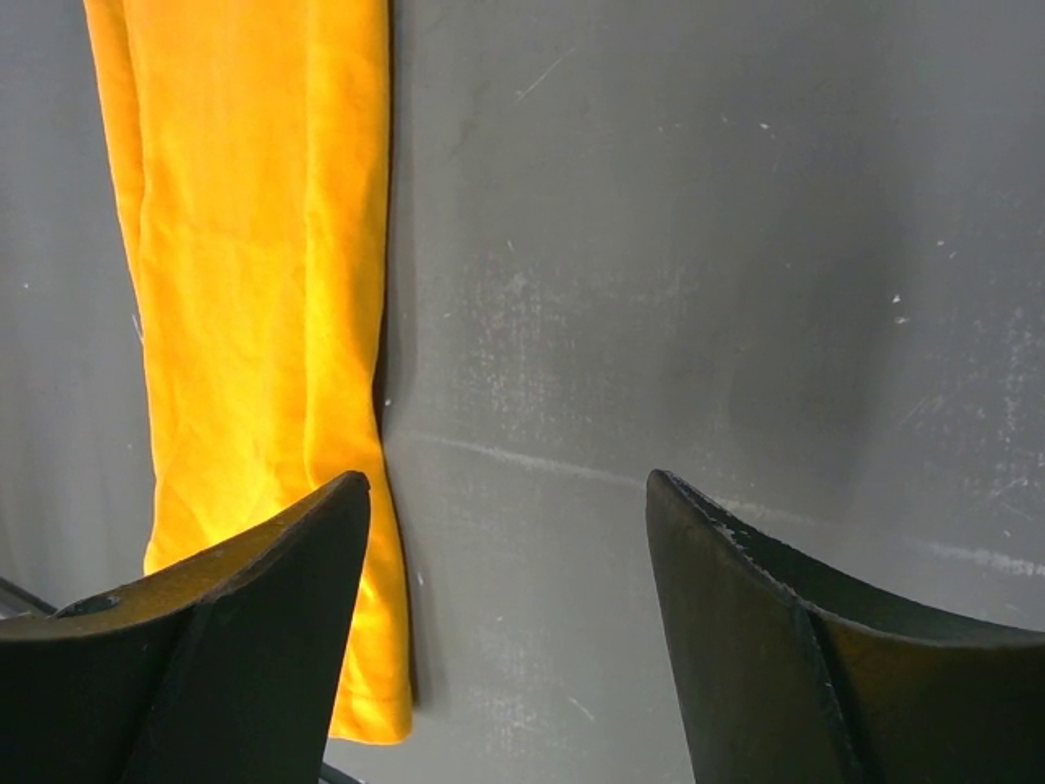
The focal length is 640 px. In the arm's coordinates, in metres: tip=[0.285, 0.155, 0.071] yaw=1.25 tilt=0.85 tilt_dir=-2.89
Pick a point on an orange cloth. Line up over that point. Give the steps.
Orange cloth: pixel (245, 110)
Where the gripper would land: (606, 432)
Gap right in the picture ≈ -0.144 m
Gap up in the picture ≈ 0.107 m
Picture right, in the arm's axes = (cos(yaw), sin(yaw)) = (cos(1.25), sin(1.25)) = (0.315, 0.949)
Picture up, in the arm's axes = (-sin(yaw), cos(yaw)) = (-0.949, 0.315)
Move = gap right × picture right + gap up × picture up = -0.144 × (0.315, 0.949) + 0.107 × (-0.949, 0.315) = (-0.147, -0.103) m
Goal = tip + move = (0.285, 0.155) + (-0.147, -0.103) = (0.138, 0.052) m
Length of the move = √((-0.147)² + (-0.103)²) = 0.179 m
Already lined up (within 0.02 m)? 0.179 ≥ 0.02, so no
